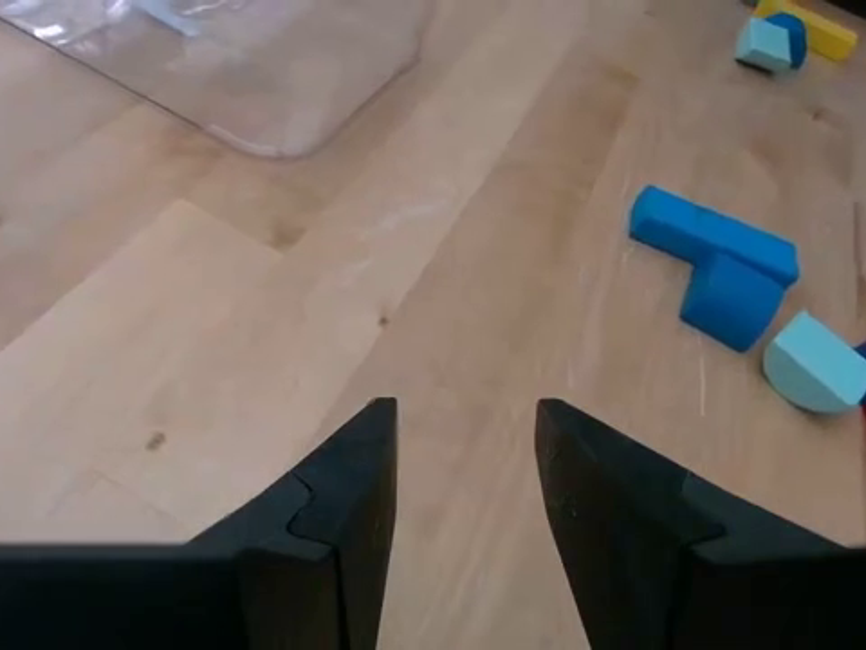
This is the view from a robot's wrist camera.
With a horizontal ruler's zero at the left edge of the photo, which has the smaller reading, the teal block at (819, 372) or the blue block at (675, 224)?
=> the blue block
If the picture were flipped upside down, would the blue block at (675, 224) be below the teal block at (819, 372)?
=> yes
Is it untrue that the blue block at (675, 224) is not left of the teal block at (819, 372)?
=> yes
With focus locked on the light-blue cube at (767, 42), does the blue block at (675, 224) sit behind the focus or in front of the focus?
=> in front of the focus
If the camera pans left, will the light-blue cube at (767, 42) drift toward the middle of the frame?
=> no
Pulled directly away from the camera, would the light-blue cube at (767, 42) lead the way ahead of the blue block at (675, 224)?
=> yes
